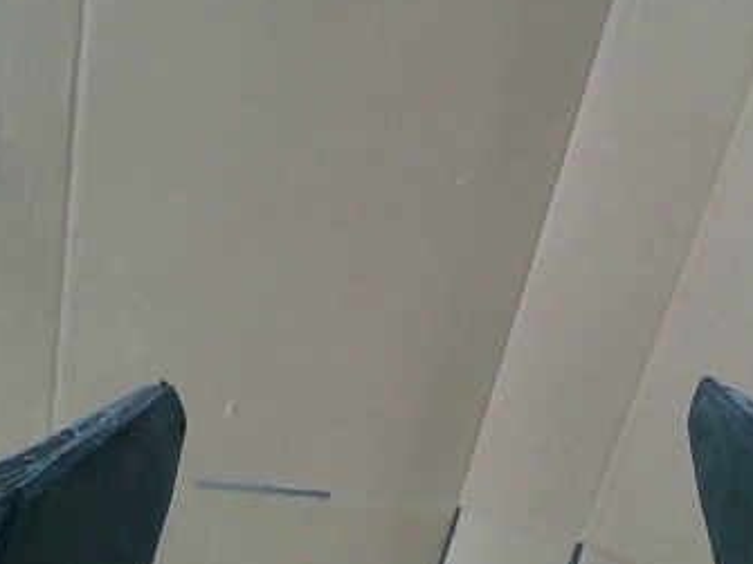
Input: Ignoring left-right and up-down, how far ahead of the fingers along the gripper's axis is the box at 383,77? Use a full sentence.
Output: Along the tool axis, the box at 383,77 sits beyond the tool tip by 16.1 cm.
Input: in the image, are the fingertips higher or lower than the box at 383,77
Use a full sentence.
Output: The fingertips are lower in the image.
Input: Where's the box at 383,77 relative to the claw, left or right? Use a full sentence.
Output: For alignment with the box at 383,77, the direction of travel is left.
